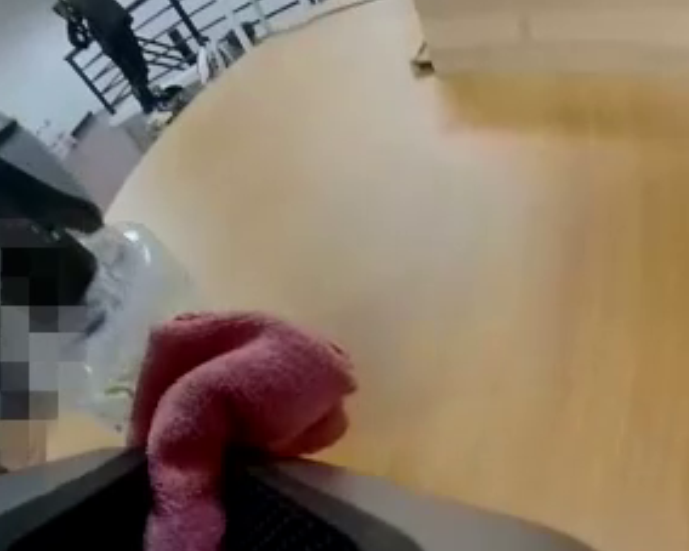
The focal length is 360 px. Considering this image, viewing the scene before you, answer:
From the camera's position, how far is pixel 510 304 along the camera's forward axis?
0.185 meters

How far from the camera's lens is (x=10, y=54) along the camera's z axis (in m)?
2.742

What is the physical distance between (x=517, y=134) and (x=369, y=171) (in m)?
0.103

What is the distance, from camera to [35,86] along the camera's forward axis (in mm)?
3079

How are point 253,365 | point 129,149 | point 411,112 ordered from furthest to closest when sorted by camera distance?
1. point 129,149
2. point 411,112
3. point 253,365

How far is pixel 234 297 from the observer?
0.238 metres

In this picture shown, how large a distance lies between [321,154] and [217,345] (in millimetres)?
239

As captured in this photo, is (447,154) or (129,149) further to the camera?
(129,149)

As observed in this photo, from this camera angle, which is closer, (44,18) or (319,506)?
(319,506)

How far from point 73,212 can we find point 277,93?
361 millimetres

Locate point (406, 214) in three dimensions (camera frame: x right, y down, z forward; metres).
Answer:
(0.039, -0.037, 0.237)

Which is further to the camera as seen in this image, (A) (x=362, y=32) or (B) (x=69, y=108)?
(B) (x=69, y=108)

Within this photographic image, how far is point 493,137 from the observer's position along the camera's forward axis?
0.252m

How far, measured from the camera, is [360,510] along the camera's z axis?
0.068 m

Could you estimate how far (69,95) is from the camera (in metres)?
3.416

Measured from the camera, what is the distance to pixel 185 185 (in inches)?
13.88

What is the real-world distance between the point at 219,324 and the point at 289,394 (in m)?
0.028

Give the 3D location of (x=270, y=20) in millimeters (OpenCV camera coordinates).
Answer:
(-495, -2265, 2861)

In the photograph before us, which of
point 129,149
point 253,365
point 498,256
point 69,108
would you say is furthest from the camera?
point 69,108

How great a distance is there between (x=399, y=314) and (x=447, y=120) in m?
0.163

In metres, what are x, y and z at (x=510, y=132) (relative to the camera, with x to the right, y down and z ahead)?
(0.116, -0.093, 0.250)

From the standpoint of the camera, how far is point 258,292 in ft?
0.771

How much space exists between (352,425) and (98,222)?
5.60 inches
